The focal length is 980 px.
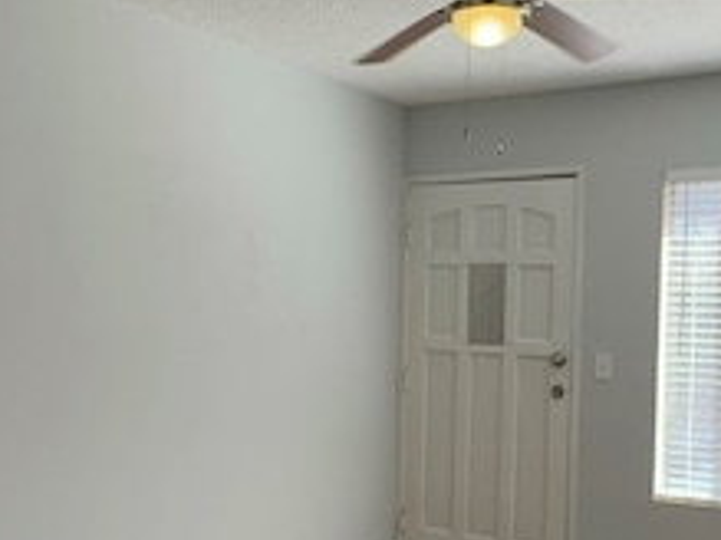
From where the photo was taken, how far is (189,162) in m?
3.91

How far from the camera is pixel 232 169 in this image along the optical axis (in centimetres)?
413

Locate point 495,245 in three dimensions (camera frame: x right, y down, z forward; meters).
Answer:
(0.68, -0.11, 4.96)

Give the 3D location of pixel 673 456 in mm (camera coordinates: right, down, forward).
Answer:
(1451, 869, 4421)

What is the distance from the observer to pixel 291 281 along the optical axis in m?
4.47

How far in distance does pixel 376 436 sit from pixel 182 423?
1.47 metres

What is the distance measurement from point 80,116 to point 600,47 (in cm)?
174

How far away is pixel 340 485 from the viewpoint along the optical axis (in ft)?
15.7

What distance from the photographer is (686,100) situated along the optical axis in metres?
4.44

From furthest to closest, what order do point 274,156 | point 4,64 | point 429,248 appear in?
point 429,248
point 274,156
point 4,64

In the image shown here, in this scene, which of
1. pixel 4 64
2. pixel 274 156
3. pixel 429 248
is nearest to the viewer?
pixel 4 64

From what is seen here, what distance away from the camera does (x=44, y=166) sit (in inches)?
131

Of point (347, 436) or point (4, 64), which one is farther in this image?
point (347, 436)

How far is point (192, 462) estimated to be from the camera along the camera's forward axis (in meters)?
3.90

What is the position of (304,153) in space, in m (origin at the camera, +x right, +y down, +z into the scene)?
(-0.25, -0.52, 4.56)

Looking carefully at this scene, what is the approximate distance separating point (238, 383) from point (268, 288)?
45cm

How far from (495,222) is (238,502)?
1.91 meters

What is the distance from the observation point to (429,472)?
202 inches

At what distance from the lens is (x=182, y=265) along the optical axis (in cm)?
387

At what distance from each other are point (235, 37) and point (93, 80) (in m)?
0.74

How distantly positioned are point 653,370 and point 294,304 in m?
1.68
